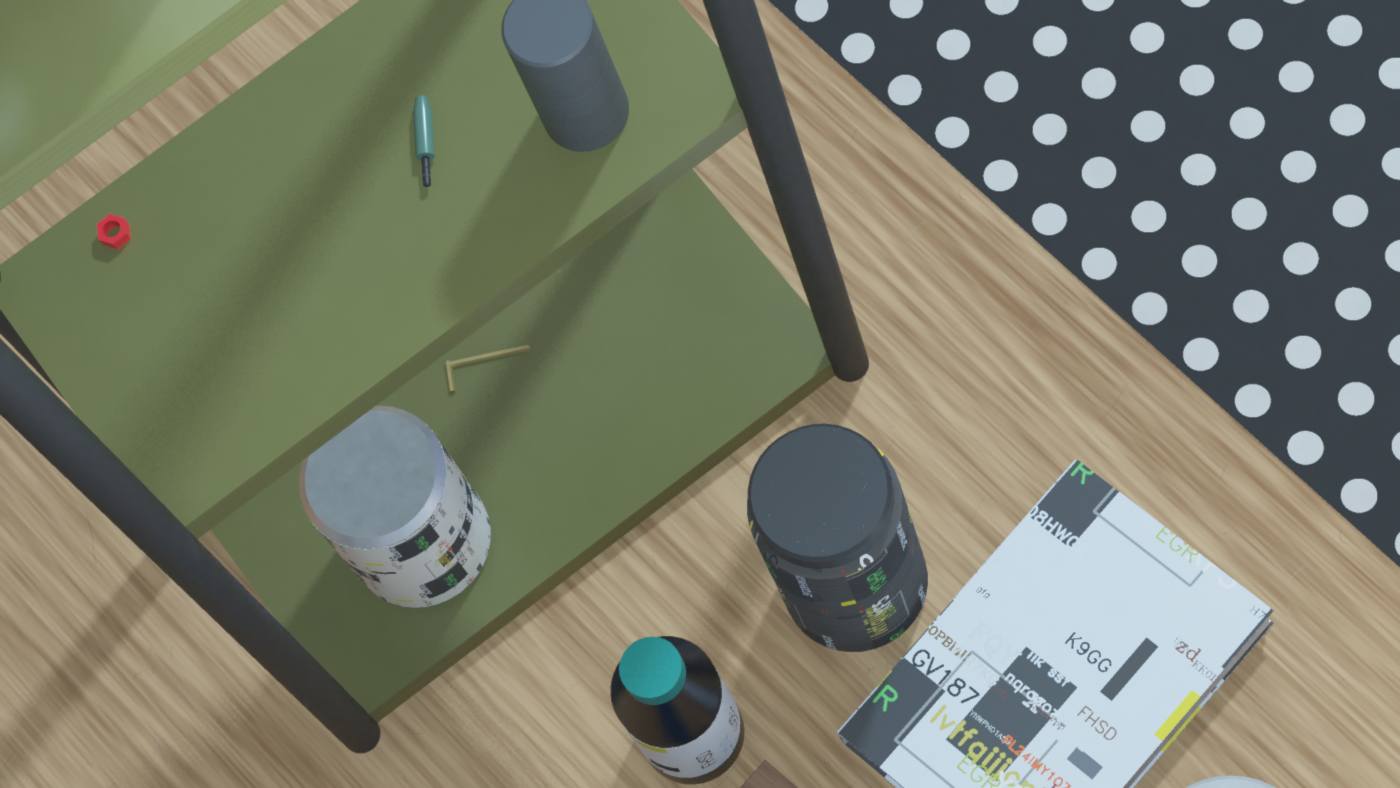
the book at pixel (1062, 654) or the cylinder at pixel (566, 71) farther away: book
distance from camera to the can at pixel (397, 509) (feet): 5
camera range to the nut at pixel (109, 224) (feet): 5
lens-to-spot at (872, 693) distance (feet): 6
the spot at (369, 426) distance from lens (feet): 5
